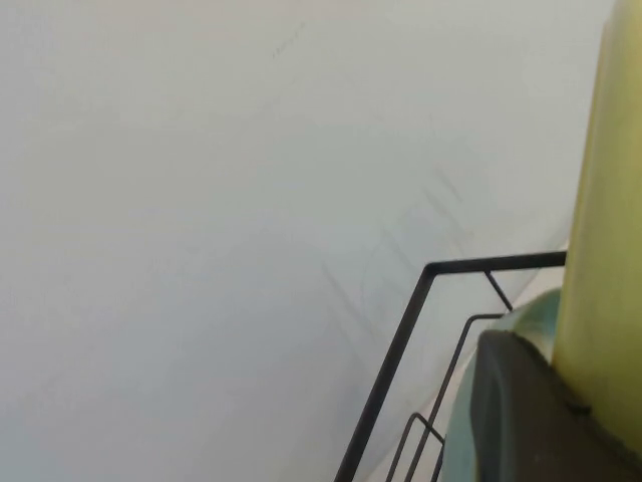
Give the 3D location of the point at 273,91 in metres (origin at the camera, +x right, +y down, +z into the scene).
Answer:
(-0.028, -0.106, 0.412)

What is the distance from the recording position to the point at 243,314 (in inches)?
16.50

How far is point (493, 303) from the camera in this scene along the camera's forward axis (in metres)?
0.53

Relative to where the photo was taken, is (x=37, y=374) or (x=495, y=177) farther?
(x=495, y=177)

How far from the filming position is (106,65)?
0.37 m

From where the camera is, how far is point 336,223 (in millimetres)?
440

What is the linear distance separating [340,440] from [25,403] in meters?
0.23

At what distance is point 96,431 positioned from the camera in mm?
390

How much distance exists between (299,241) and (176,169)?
9.8cm

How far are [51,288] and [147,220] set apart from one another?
0.228 ft

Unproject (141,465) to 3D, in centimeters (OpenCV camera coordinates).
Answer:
(-11.4, 14.4, 40.7)

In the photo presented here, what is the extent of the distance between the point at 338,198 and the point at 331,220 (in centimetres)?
1.7

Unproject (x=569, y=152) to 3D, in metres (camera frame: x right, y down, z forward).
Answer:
(0.230, -0.088, 0.554)

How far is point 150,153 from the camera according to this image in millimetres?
384

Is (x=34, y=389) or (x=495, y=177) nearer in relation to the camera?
(x=34, y=389)

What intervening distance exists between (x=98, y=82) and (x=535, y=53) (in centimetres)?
35.4

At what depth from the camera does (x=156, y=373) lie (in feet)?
1.31

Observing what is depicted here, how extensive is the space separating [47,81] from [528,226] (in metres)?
0.40

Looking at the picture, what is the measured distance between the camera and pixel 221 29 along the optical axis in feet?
1.30

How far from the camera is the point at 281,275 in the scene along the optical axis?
16.77 inches
